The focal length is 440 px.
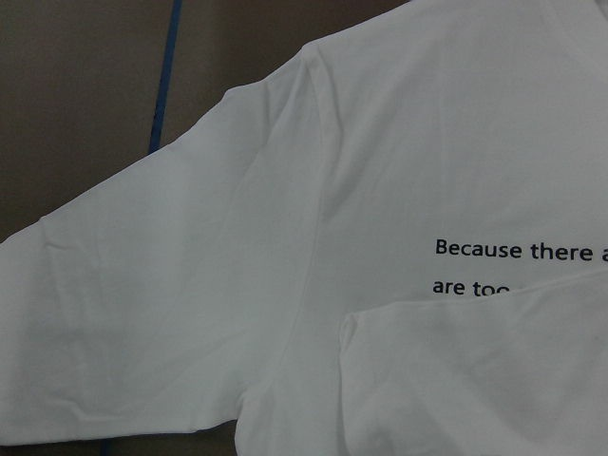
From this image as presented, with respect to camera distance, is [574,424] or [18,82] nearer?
[574,424]

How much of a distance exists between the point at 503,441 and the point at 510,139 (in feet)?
0.54

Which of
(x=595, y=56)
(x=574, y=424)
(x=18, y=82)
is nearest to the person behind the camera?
(x=574, y=424)

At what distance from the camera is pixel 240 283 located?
0.30 meters

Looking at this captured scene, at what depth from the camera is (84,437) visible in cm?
31.5

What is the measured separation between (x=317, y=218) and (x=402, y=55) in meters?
0.12

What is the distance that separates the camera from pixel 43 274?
364mm

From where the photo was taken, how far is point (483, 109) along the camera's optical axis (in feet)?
0.87

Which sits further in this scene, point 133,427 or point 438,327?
point 133,427

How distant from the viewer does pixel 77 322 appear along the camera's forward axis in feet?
1.12

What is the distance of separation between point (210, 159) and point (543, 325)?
242 mm

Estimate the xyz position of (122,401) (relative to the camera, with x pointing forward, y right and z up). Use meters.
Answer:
(0.310, -0.130, -0.124)

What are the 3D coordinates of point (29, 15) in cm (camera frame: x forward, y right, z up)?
(45.7, -28.8, 22.1)

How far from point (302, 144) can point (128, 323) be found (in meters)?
0.18

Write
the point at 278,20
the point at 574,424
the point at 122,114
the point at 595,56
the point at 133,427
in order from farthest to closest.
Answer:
the point at 122,114, the point at 278,20, the point at 133,427, the point at 595,56, the point at 574,424

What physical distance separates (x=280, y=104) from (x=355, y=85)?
5.6 centimetres

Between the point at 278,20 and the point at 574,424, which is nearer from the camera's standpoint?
the point at 574,424

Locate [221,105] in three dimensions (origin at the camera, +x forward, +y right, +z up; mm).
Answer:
(337, -64, 93)

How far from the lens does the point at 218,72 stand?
347 millimetres

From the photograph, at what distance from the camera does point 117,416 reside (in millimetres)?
309

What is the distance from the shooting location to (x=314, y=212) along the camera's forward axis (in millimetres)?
290

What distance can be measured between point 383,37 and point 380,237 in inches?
5.50

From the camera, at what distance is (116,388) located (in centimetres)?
31.5
